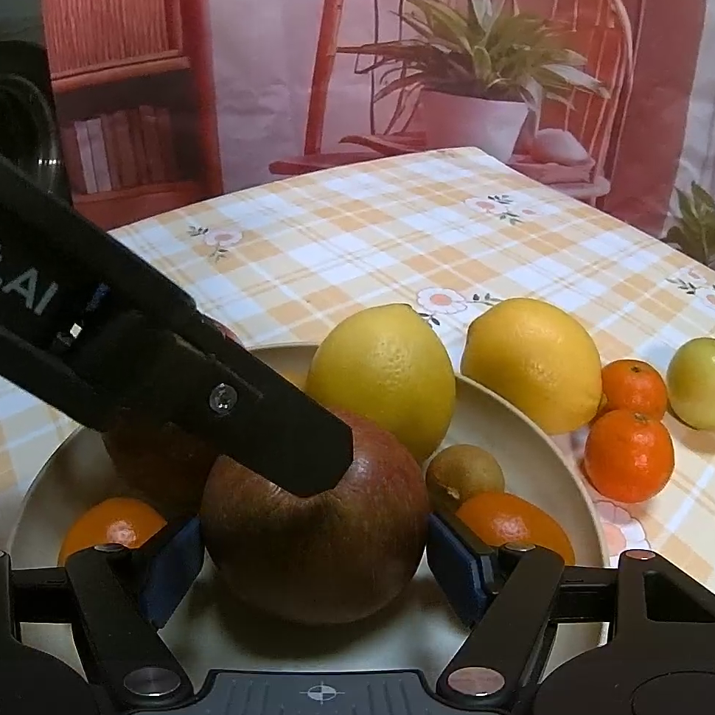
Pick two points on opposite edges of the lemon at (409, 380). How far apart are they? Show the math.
Real size ≈ 5.1 cm
Edges: (329, 334), (454, 406)
Size in pixels = sqrt((454 - 329)^2 + (406 - 334)^2) = 144 px
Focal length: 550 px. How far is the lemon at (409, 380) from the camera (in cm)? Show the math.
Distance = focal length * real size / size in pixels = 550 * 5.1 / 144 = 19.5 cm
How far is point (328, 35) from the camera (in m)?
0.541
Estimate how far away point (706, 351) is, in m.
0.217
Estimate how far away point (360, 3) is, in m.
0.512
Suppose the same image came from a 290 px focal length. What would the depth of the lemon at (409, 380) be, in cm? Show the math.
Distance = focal length * real size / size in pixels = 290 * 5.1 / 144 = 10.3 cm
